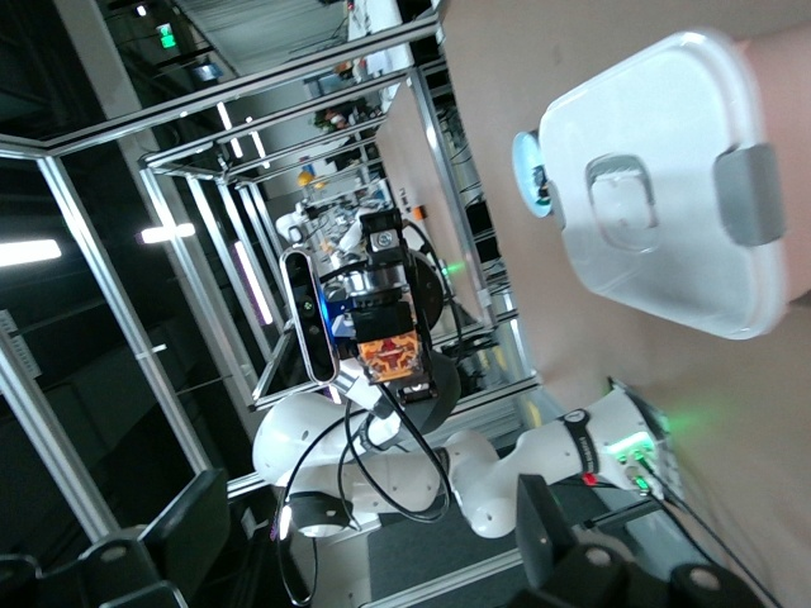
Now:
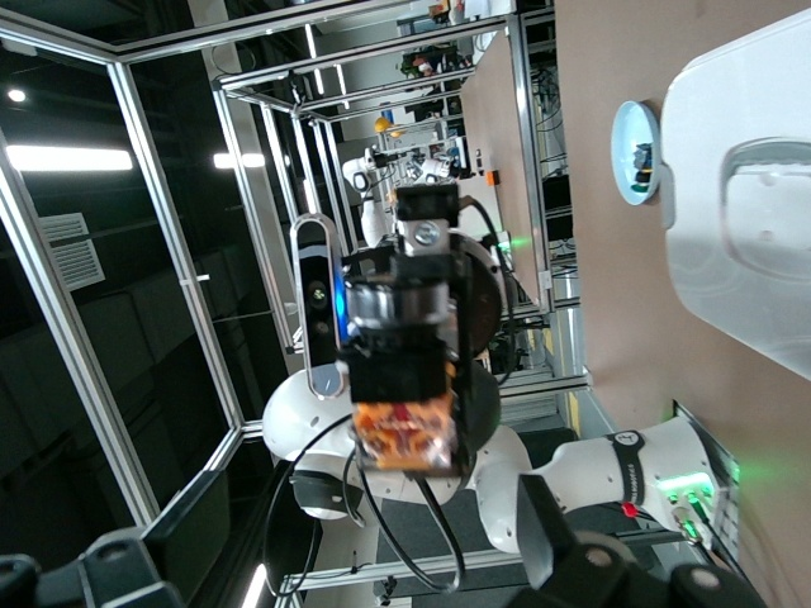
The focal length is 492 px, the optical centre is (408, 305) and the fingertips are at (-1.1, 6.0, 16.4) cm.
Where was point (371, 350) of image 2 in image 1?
[365, 310]
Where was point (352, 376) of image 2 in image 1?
[357, 328]
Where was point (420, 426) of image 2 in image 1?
[401, 350]
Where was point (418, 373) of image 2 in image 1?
[395, 317]
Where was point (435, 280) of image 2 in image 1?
[395, 262]
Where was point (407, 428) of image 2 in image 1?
[394, 354]
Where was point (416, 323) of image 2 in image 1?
[389, 288]
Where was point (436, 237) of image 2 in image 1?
[391, 240]
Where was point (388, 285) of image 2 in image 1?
[367, 268]
